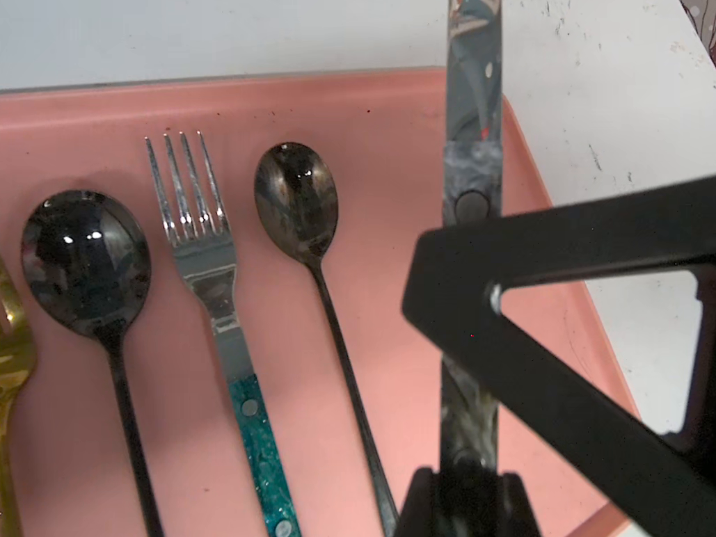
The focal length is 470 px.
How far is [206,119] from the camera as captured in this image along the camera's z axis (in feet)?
0.844

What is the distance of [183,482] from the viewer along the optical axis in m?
0.213

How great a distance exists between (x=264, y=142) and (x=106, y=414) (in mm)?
132

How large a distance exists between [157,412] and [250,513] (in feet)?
0.175

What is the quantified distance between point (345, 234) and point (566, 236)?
0.194m

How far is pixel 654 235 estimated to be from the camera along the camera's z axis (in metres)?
0.058

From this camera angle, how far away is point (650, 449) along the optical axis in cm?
5.5

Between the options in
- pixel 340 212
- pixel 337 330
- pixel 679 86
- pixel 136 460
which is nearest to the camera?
pixel 136 460

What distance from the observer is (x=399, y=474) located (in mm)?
229

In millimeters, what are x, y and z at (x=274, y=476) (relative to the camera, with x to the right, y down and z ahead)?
(-31, 78, 211)

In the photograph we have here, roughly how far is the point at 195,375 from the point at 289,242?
0.214 ft

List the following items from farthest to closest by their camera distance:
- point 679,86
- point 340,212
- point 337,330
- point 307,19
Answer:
1. point 679,86
2. point 307,19
3. point 340,212
4. point 337,330

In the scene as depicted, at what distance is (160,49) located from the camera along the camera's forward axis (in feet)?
0.869

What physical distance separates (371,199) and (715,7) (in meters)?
0.485

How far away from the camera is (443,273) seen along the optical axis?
0.248 feet

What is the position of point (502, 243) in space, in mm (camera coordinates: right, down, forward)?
(23, -4, 71)

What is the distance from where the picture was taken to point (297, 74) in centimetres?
28.1

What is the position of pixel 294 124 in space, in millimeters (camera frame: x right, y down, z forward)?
(-33, -75, 267)

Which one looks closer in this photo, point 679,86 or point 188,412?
point 188,412

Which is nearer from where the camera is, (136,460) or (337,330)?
(136,460)

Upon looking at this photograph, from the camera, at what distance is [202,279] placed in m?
0.232

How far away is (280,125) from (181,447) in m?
0.150

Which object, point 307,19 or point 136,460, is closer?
point 136,460
